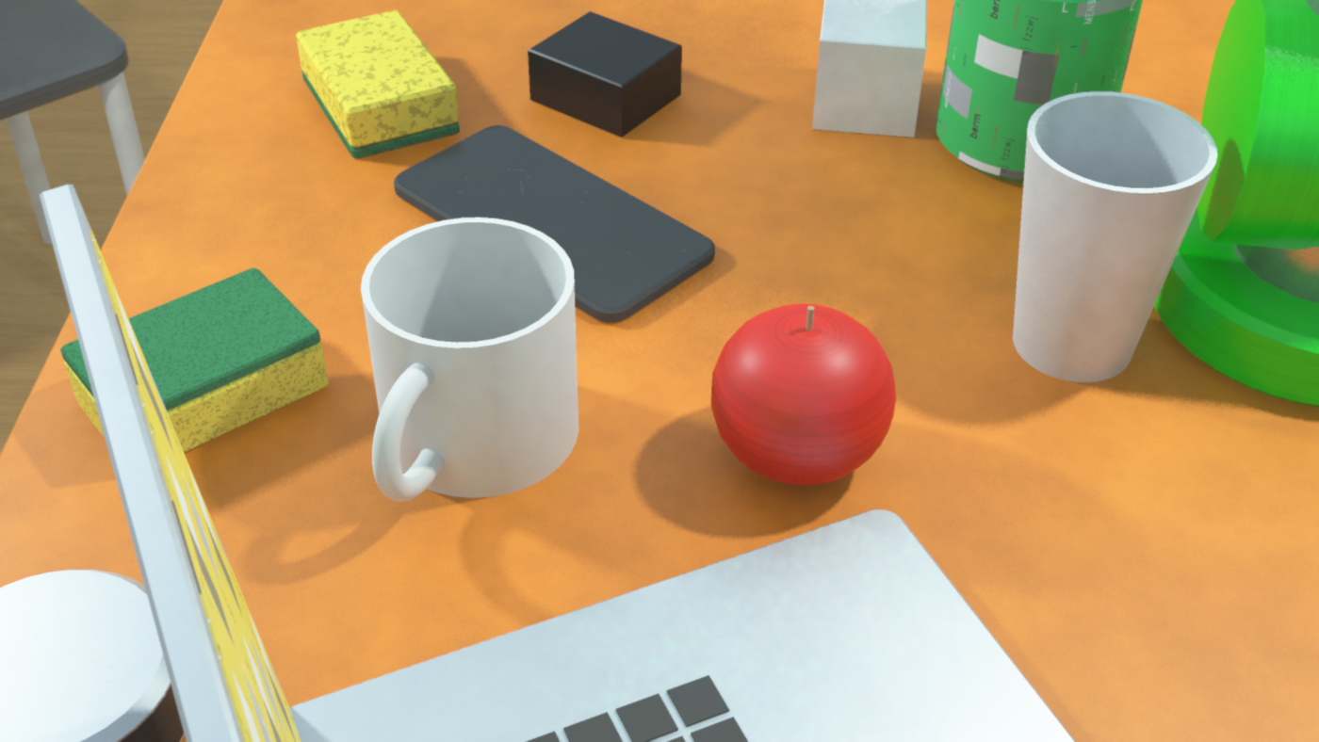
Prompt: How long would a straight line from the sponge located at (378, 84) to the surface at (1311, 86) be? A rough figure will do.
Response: 44 cm

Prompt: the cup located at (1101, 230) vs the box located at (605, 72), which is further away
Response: the box

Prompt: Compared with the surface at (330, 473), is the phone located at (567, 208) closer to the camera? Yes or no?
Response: no

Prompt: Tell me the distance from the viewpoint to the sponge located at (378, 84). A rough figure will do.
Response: 79 cm

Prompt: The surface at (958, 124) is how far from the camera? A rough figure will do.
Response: 78 cm

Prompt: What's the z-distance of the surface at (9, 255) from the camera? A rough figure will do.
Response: 213 cm

